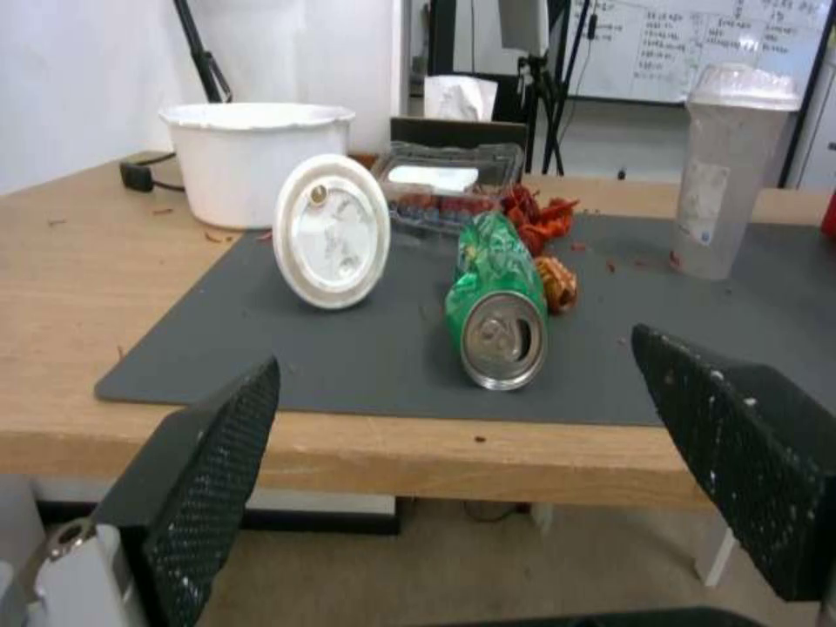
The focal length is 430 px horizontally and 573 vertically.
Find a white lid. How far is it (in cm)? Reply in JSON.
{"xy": [332, 212], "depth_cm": 32.2}
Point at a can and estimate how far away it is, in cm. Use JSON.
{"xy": [495, 303], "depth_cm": 25.4}
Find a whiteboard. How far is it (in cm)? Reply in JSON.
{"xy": [651, 46], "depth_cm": 230.8}
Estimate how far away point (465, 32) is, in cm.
252.6
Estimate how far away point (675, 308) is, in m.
0.379
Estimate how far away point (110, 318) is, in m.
0.328
